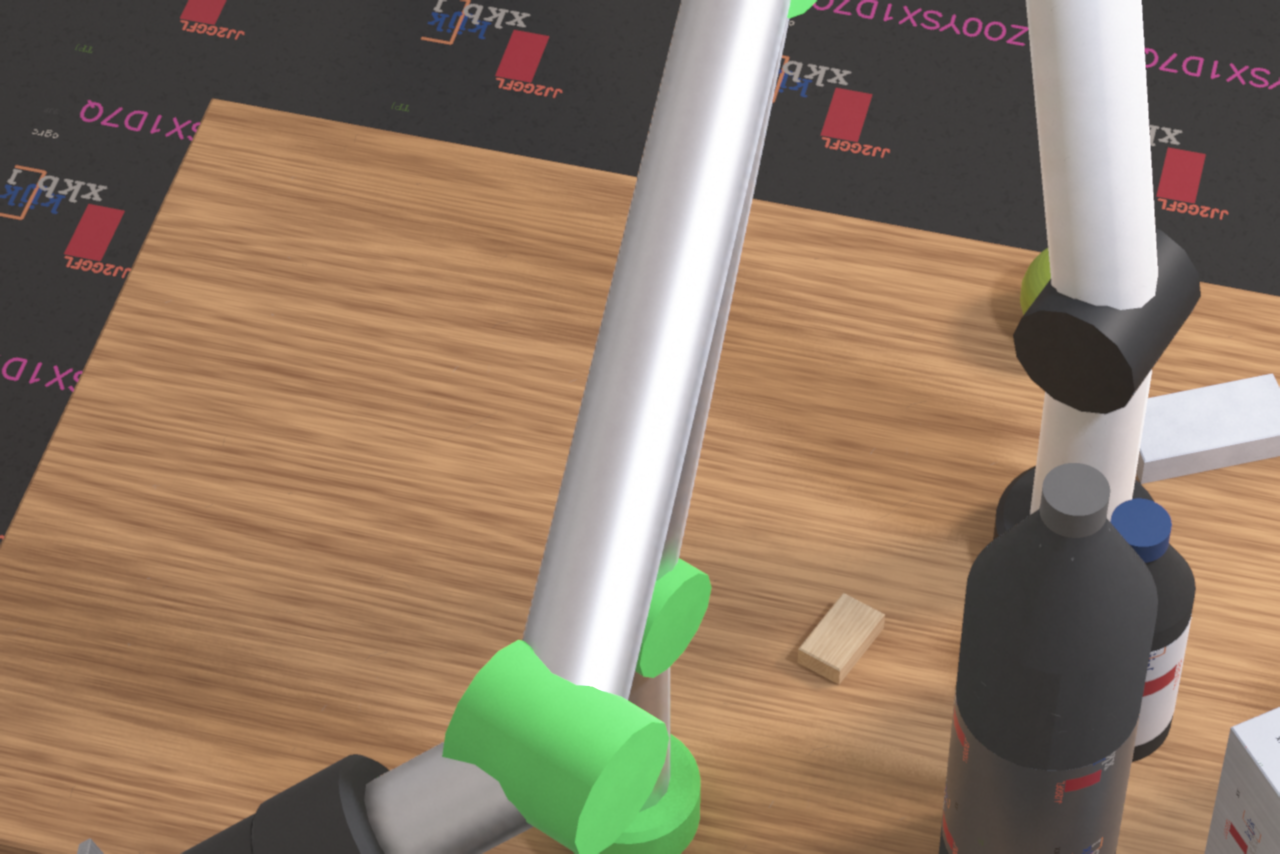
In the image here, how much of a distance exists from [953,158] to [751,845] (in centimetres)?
150.8

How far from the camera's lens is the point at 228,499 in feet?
6.533

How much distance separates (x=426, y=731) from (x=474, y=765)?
0.591 meters

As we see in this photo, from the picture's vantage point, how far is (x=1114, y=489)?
73.97 inches

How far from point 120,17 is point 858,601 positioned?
165.3 cm

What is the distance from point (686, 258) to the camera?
1.388 metres

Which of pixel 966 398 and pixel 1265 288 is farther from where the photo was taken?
pixel 1265 288

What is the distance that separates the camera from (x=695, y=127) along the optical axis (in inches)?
55.66

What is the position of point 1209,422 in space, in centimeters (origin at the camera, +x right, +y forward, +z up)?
(31.5, 199.4, 0.2)

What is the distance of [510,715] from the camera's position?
1295 millimetres

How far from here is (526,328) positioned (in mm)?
2069

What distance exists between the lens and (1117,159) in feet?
5.585

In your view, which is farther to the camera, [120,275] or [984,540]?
[120,275]

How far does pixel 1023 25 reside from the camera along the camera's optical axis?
3.372 m

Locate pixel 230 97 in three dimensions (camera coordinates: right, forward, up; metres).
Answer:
(-0.377, 3.320, 0.303)

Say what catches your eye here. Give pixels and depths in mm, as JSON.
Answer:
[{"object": "box", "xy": [1210, 428], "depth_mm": 1992}, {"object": "block", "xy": [841, 638], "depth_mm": 1910}]

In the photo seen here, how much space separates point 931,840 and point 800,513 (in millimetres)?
222

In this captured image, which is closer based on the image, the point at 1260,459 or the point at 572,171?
the point at 1260,459
